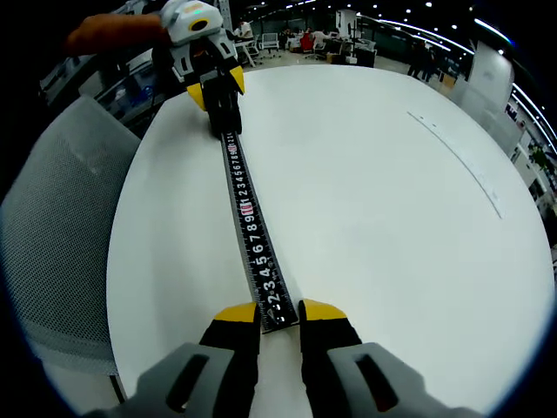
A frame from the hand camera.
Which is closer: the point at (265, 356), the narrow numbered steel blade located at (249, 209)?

The point at (265, 356)

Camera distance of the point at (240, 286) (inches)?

5.4in

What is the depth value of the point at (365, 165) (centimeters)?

20.1cm

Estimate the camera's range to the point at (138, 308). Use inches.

4.8in

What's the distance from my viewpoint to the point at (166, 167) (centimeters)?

22.6cm

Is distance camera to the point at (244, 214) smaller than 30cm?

Yes

